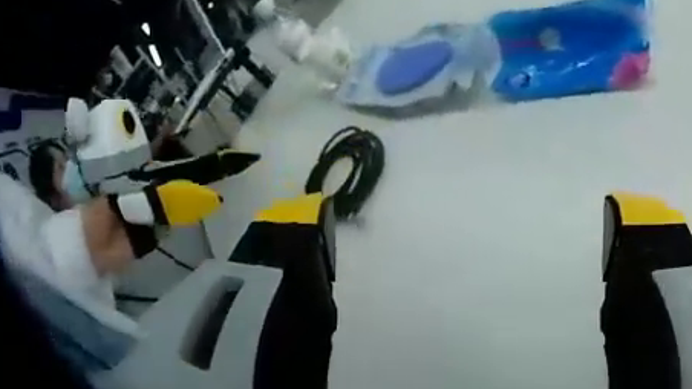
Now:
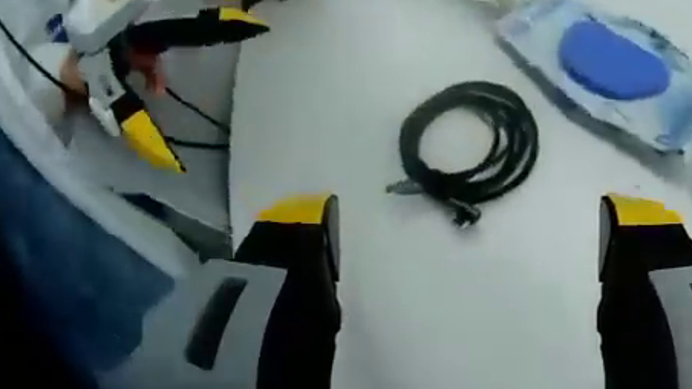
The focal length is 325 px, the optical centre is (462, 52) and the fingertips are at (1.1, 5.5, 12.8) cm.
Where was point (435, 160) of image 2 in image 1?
[329, 192]
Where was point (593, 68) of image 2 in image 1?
[400, 79]
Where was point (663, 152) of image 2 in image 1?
[450, 94]
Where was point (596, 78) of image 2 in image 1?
[402, 84]
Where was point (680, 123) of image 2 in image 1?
[463, 67]
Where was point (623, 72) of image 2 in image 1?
[420, 67]
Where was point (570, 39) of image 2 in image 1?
[381, 73]
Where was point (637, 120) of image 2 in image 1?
[433, 88]
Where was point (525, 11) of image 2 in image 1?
[351, 75]
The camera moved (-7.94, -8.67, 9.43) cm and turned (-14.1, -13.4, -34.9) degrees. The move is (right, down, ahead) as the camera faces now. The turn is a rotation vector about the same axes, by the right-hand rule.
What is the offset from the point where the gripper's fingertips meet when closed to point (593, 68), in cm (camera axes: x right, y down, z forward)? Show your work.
Same point in image 1: (400, 79)
Lens distortion: too large to triangulate
Estimated depth ≈ 25.8 cm
Right of the camera ≈ 11.0 cm
Down from the camera ≈ 1.3 cm
From the fingertips = (right, down, depth) − fingertips = (11.0, 1.3, 25.8) − (1.1, 5.5, 12.8) = (9.9, -4.2, 13.0) cm
Between the fingers? no
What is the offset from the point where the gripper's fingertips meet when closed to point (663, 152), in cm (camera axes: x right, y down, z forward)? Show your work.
Same point in image 1: (450, 94)
Lens distortion: too large to triangulate
Estimated depth ≈ 17.5 cm
Right of the camera ≈ 13.1 cm
Down from the camera ≈ 6.5 cm
From the fingertips = (right, down, depth) − fingertips = (13.1, 6.5, 17.5) − (1.1, 5.5, 12.8) = (12.0, 1.0, 4.7) cm
Between the fingers? no
